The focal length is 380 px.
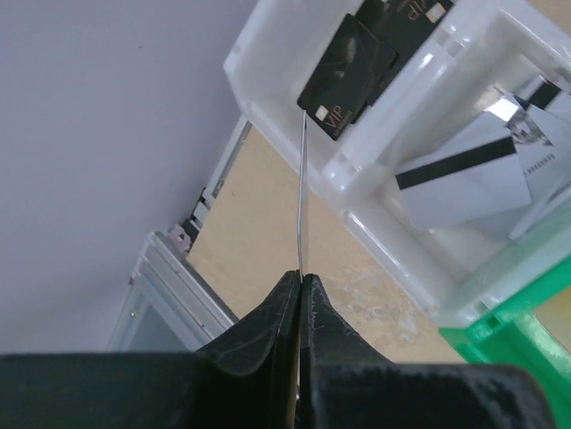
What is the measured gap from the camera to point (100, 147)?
34.9 centimetres

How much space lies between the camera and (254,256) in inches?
16.15

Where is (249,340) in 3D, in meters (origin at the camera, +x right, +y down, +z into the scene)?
(-0.008, 0.027, 0.083)

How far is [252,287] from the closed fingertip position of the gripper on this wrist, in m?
0.281

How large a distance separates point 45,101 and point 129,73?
0.209 feet

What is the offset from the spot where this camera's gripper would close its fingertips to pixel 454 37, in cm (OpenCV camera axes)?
(8.1, -11.7, 4.3)

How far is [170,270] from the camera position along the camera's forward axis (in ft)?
1.595

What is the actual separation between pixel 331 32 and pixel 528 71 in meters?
0.151

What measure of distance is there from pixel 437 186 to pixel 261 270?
208 millimetres

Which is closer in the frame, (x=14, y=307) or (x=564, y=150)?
(x=564, y=150)

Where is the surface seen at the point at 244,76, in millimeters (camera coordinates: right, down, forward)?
(-30, -102, 290)

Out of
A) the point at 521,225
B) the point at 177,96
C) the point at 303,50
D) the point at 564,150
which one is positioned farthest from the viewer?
the point at 177,96

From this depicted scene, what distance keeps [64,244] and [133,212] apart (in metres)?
0.072

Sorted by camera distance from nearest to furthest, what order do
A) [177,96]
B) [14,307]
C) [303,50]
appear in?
[303,50], [177,96], [14,307]

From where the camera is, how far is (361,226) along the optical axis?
0.282m

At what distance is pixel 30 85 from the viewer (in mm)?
272

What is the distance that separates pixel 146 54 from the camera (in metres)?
0.316

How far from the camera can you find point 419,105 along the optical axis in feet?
0.685

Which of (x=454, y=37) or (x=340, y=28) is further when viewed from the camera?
(x=340, y=28)

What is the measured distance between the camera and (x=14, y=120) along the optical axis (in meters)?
0.281

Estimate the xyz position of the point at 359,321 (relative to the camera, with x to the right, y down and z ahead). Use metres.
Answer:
(0.069, 0.098, 0.348)

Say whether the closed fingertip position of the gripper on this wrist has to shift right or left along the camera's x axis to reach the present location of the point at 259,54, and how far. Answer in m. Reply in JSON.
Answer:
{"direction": "left", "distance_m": 0.026}

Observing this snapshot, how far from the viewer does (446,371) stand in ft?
0.102

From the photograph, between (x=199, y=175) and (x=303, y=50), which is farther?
(x=199, y=175)

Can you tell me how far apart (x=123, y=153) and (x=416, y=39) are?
0.273 metres

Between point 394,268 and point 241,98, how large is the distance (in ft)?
0.585

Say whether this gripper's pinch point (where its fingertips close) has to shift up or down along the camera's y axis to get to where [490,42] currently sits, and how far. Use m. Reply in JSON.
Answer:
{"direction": "up", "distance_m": 0.118}
